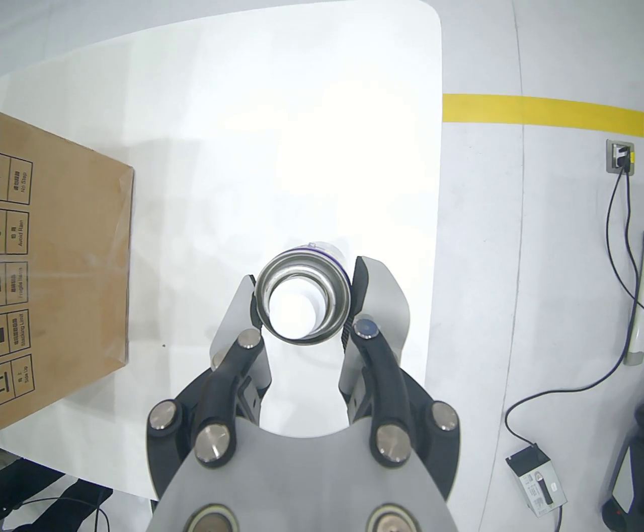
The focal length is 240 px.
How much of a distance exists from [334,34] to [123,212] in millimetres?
289

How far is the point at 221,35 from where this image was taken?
237 mm

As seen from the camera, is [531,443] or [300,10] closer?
[300,10]

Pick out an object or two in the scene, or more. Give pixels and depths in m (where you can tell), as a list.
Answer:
- upright metal cylinder (332,290): 0.104 m
- cable (613,261)

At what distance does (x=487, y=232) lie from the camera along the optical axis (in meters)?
0.760

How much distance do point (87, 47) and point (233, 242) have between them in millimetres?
301

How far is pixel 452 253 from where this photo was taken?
783 millimetres

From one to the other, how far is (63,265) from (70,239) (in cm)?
2.4

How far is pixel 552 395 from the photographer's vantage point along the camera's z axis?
2.510 ft

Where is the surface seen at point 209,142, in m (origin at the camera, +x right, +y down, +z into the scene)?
(-0.108, -0.132, 0.250)

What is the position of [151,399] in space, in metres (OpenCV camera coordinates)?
(-0.192, 0.155, 0.291)

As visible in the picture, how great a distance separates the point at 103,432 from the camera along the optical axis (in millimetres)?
307

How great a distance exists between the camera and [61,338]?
8.60 inches

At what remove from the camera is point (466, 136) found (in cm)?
74.6

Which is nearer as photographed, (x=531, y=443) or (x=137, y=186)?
(x=137, y=186)

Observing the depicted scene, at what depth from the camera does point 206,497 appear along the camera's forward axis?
4.7 centimetres

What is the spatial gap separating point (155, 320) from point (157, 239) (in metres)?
0.092

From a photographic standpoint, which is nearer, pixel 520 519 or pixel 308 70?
pixel 308 70
